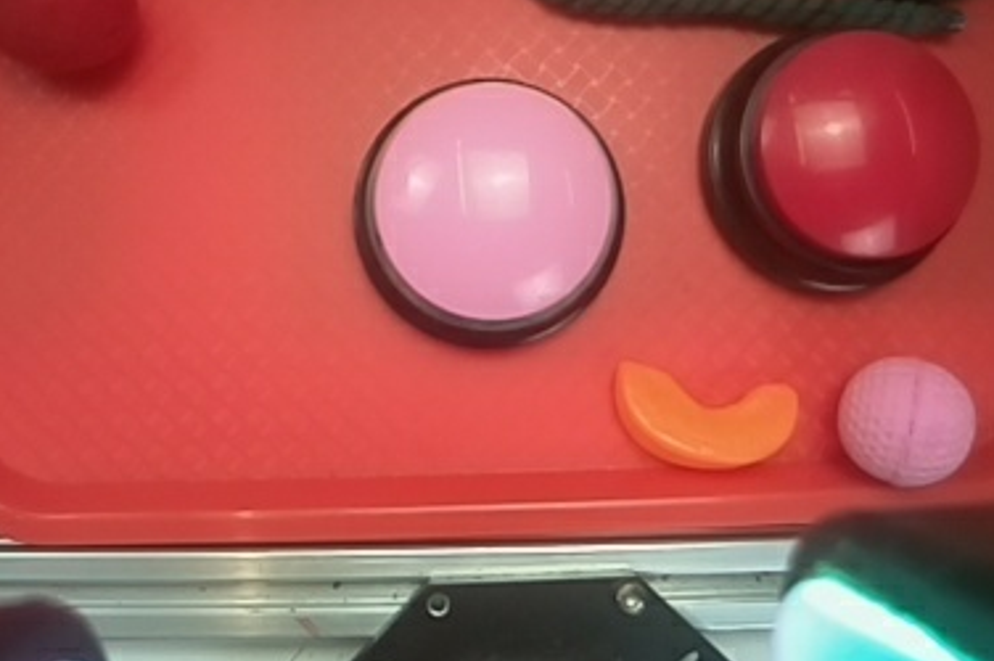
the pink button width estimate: 3.1 inches
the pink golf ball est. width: 1.6 inches
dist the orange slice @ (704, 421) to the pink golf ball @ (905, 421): 2.4 inches
